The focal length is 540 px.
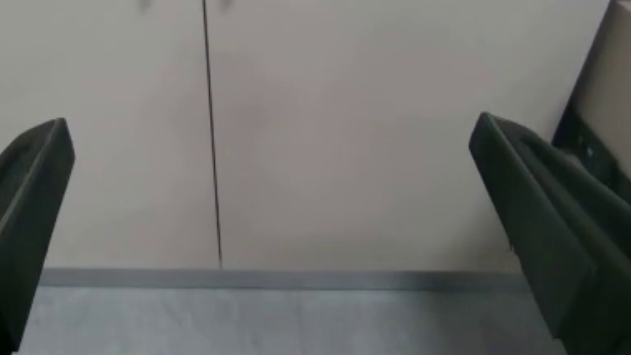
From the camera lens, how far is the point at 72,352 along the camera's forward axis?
30.71 inches

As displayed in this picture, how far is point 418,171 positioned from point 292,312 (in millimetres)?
332

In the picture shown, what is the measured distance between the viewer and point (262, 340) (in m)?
0.833

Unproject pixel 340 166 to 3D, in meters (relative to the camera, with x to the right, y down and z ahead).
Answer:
(0.027, -0.014, 0.678)

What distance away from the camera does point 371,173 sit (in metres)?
0.691

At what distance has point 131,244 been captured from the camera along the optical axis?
0.738m

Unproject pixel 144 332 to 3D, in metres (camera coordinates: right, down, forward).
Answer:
(-0.268, 0.243, 0.818)

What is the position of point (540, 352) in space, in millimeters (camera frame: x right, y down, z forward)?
(331, 261, 865)

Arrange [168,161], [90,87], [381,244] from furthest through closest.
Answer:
1. [381,244]
2. [168,161]
3. [90,87]

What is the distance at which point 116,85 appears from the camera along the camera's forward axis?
0.575 metres

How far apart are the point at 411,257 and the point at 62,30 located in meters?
0.551

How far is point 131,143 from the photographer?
62.7 centimetres

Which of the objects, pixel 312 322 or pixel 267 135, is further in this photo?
pixel 312 322

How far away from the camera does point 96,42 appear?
21.22 inches

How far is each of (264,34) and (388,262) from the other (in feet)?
1.310

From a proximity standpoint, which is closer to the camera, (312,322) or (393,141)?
(393,141)

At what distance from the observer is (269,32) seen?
554mm

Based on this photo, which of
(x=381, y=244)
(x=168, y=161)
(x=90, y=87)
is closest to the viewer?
(x=90, y=87)

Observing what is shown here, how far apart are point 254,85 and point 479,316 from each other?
552 millimetres

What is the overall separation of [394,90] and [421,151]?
97mm

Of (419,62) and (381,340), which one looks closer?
(419,62)

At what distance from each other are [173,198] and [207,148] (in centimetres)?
9.6

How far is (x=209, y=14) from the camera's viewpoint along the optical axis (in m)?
0.533
